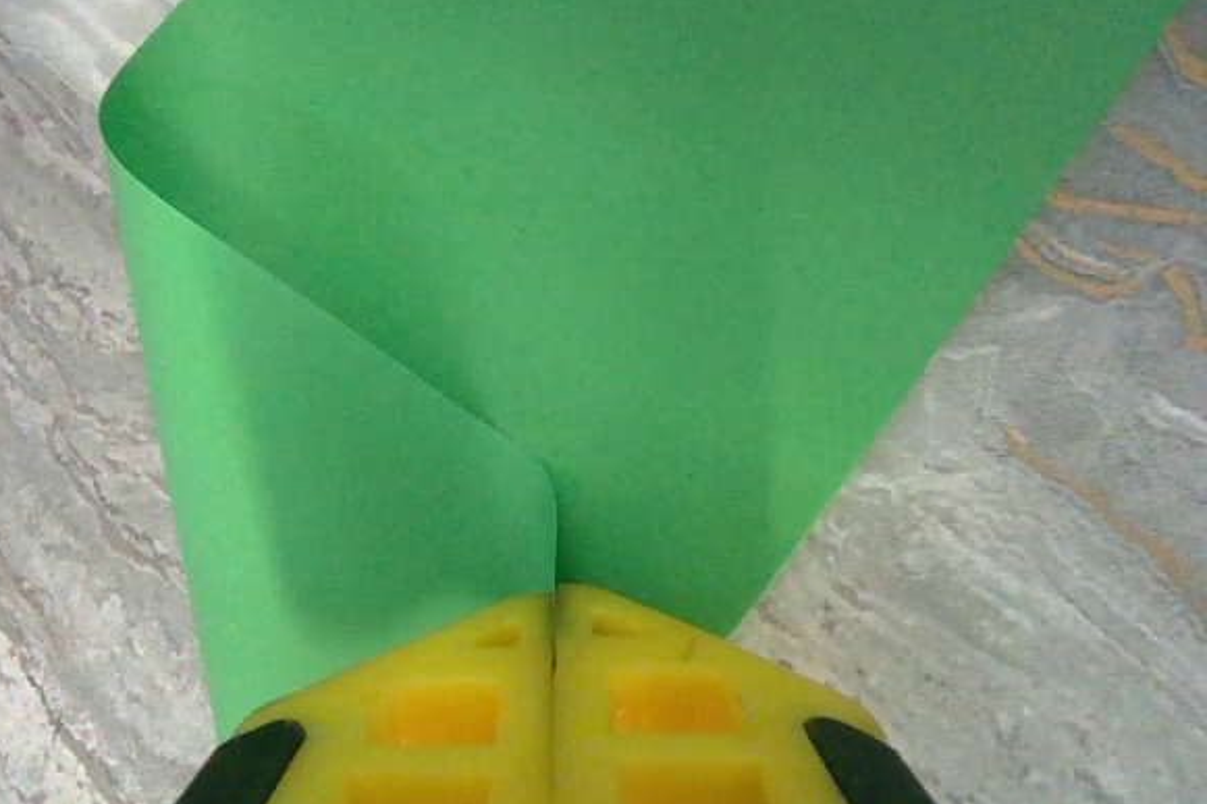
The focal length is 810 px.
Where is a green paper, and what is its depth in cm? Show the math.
Location: (576, 169)
Edges: (135, 300), (1095, 120)
Size in the image = √((1095 - 135)² + (300 - 120)²) = 977 px
True size ≈ 11.2 cm
Distance from the camera = focal length · true size / size in the image = 810 · 11.2 / 977 = 9.3 cm
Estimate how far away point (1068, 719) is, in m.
0.081
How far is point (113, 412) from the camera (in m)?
0.115
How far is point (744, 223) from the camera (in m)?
0.087
